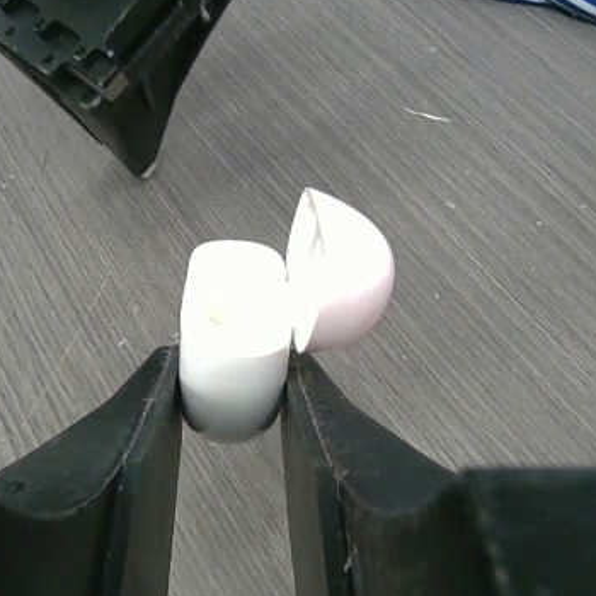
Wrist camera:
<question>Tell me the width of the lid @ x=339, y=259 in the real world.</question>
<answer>20 mm</answer>
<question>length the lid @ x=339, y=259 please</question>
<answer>29 mm</answer>
